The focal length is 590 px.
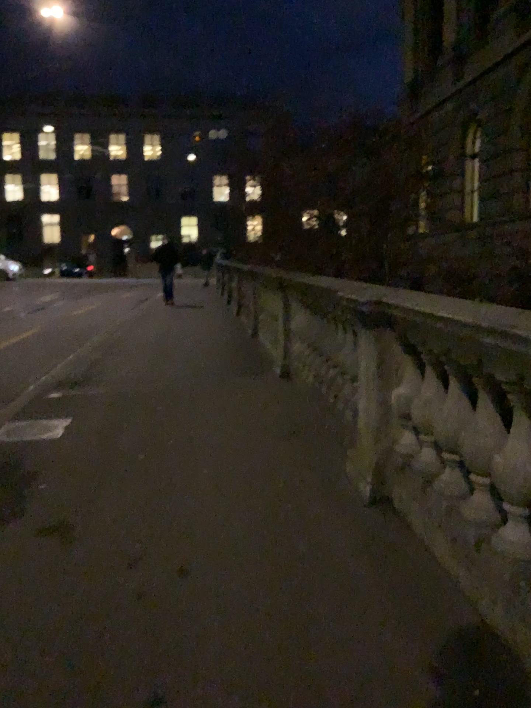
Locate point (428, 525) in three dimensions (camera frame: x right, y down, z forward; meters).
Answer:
(0.69, 0.75, 2.49)

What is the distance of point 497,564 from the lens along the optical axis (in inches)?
78.7

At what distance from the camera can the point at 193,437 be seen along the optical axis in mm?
4262

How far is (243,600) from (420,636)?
0.65m

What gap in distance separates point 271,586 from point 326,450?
1595 mm

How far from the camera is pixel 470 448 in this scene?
2.25 meters

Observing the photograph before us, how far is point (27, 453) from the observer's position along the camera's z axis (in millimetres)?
4070

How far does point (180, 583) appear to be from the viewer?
7.76 feet

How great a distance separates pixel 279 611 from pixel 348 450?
1.46 m

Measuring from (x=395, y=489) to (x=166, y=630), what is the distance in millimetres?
1344

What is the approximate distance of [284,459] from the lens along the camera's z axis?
3736 mm

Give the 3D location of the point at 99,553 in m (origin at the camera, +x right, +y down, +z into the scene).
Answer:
(-0.74, 0.92, 2.65)

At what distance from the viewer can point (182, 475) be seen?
3.54 meters

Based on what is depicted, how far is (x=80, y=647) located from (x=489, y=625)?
1363 mm

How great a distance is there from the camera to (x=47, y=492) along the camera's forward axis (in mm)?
3379

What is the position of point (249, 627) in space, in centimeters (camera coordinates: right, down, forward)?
(-5, 98, 207)

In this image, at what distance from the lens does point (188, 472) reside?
11.7 feet
